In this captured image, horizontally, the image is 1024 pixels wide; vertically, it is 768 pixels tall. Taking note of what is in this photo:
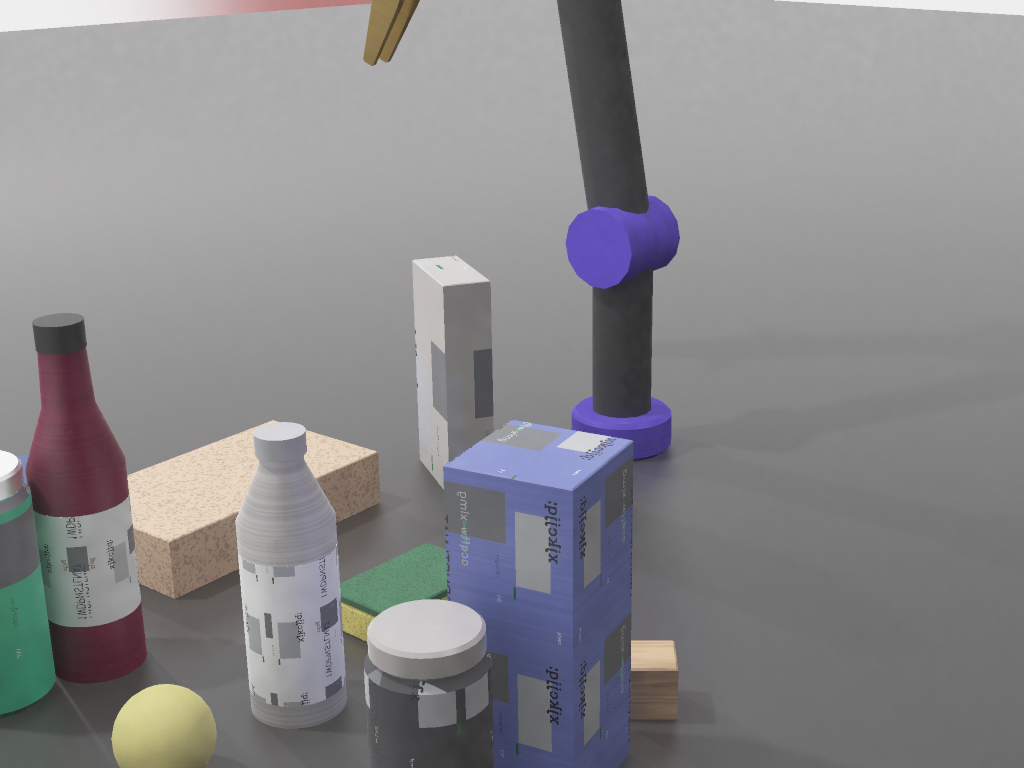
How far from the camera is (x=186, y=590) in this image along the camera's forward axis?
1031 mm

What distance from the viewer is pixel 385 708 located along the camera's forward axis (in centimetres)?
69.5

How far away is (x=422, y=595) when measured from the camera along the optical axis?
3.157 feet

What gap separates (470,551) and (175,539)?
13.39 inches

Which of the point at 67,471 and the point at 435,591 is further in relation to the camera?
the point at 435,591

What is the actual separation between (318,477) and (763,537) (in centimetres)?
34.4

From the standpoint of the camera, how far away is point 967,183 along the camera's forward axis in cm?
237.2

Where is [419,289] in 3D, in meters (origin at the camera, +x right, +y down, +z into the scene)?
(-0.076, -0.078, 1.197)

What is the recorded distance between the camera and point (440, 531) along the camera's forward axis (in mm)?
1126

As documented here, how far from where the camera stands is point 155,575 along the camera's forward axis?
103.1 cm

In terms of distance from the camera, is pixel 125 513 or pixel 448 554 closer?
pixel 448 554

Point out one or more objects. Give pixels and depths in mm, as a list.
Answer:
- ball (164, 729): 782 mm

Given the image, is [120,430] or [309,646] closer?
[309,646]

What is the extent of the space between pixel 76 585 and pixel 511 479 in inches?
12.90

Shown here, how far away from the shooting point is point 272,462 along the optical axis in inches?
32.56

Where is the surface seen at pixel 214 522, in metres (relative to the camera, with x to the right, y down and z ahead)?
(-0.213, 0.099, 1.040)

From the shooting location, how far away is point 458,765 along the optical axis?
702 millimetres

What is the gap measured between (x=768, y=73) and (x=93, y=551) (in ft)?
10.350
